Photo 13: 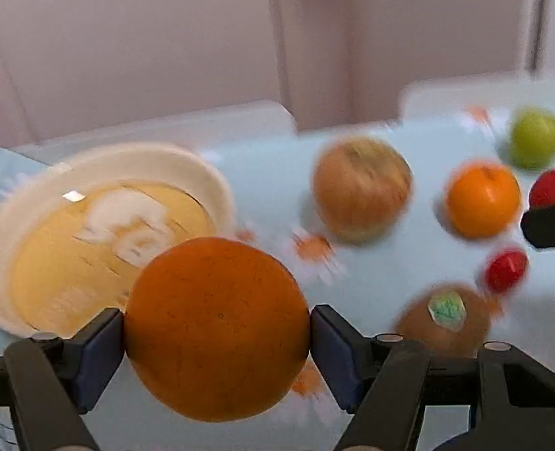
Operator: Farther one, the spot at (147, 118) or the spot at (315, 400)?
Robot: The spot at (147, 118)
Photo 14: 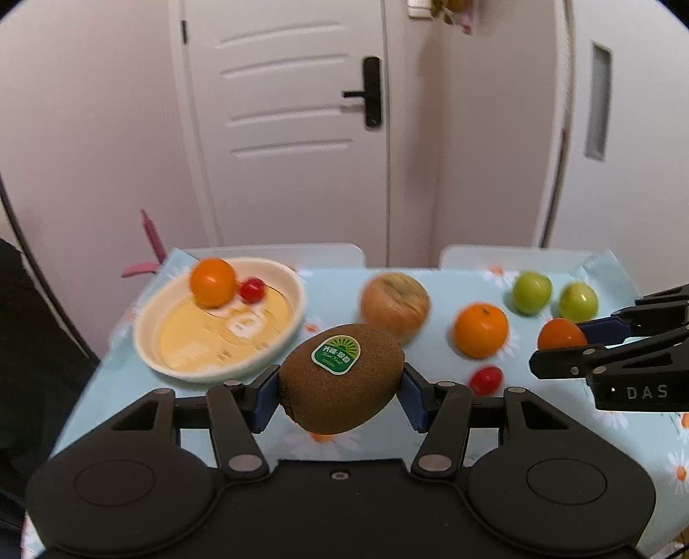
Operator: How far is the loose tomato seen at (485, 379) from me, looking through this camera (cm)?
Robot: ~24.8 centimetres
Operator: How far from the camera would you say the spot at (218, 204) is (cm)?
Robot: ~129.9 centimetres
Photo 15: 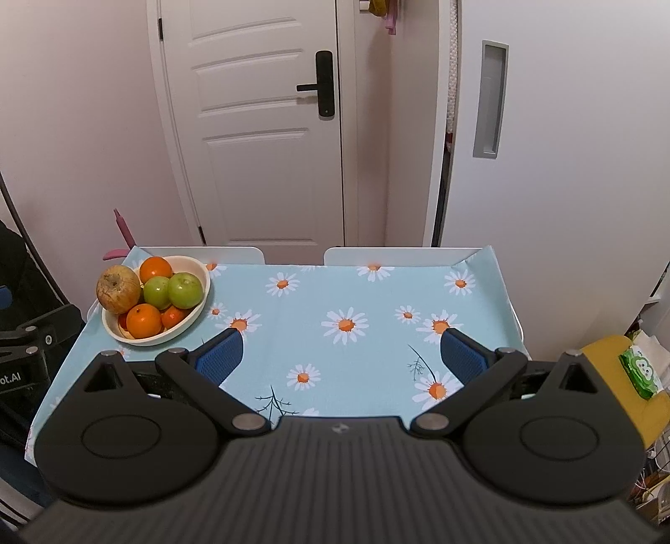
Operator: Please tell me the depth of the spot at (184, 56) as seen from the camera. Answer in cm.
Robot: ~101.5 centimetres
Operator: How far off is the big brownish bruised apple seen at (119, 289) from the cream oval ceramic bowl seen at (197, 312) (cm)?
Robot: ~12.3 centimetres
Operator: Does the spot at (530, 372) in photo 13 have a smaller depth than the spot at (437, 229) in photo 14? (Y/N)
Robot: Y
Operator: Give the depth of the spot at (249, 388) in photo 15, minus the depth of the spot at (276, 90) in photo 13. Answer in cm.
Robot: -102.1 centimetres
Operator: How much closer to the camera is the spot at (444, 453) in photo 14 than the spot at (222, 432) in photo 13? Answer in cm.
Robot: 18.7 centimetres
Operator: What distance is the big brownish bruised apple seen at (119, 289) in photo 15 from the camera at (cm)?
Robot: ~36.0 centimetres
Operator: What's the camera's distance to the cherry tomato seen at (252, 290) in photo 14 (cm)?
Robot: ~36.6 centimetres
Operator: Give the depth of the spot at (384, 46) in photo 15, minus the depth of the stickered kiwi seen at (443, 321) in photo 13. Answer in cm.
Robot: 73.9 centimetres
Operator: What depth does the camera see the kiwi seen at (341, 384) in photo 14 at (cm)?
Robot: ~12.3 centimetres
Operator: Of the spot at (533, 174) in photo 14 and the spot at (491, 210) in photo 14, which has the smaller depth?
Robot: The spot at (533, 174) in photo 14
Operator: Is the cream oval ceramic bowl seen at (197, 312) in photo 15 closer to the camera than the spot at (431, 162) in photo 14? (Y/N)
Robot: Y
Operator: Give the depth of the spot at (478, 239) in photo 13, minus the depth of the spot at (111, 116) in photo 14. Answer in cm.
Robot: -33.2 centimetres
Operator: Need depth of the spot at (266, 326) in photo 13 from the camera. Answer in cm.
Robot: ~13.0 centimetres
